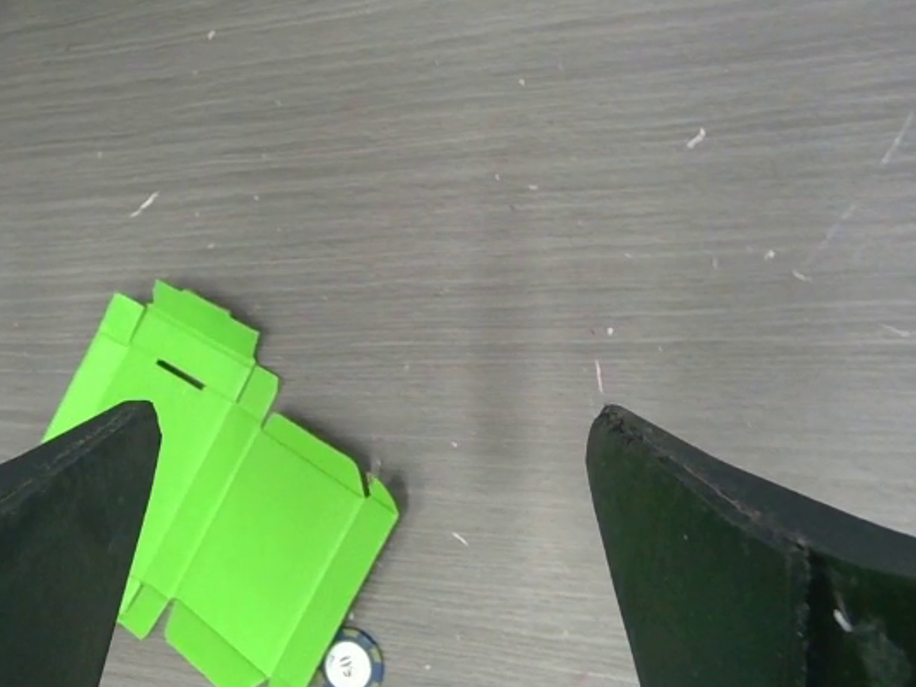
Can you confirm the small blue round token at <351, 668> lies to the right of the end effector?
no
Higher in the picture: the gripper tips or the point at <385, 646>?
the gripper tips
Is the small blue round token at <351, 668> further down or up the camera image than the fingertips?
down
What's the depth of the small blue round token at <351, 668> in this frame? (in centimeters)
40.9
